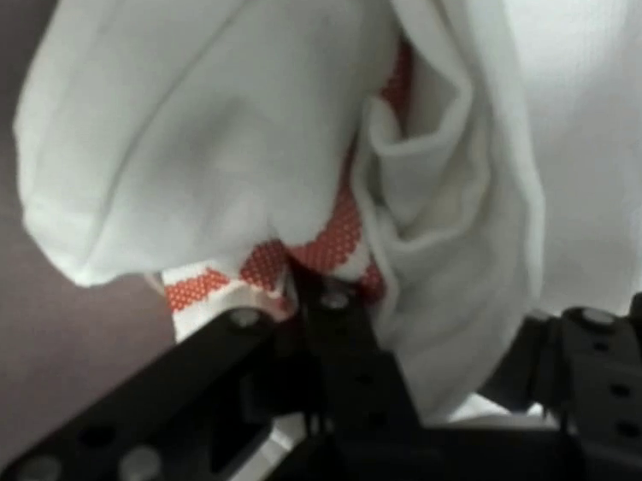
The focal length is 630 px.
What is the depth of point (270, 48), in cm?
12.7
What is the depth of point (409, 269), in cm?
13.1
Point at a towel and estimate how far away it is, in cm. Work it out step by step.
Position in the image: (271, 117)
Opposite edges: (18, 158), (533, 158)
Size in the image = 533 − 18 = 515 px
True size ≈ 10.8 cm
Depth = focal length × true size ÷ size in the image = 630 × 10.8 ÷ 515 = 13.2 cm
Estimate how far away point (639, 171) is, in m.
0.143
